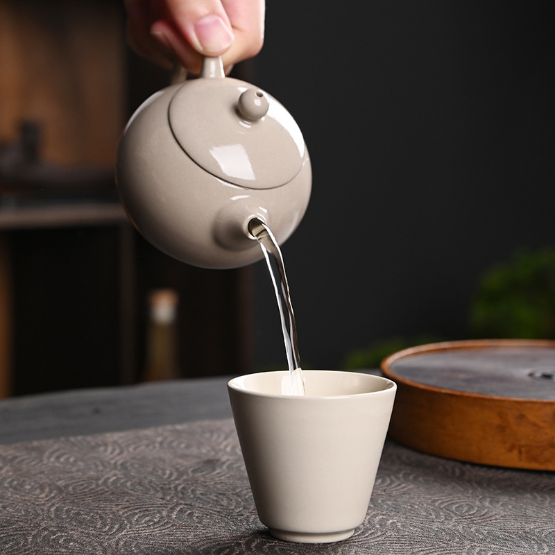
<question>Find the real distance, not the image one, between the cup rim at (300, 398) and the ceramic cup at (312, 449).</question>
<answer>Just about 0.8 inches.</answer>
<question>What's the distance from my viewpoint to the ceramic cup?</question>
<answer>Maybe 16.6 inches.</answer>
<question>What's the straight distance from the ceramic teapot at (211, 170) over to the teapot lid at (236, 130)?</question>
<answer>It's about 0.7 inches.</answer>
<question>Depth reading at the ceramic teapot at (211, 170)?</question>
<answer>I'd estimate 18.3 inches.</answer>
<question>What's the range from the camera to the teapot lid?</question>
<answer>18.4 inches or so.</answer>
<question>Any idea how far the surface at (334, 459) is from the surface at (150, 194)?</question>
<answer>Best guess: 5.2 inches.</answer>
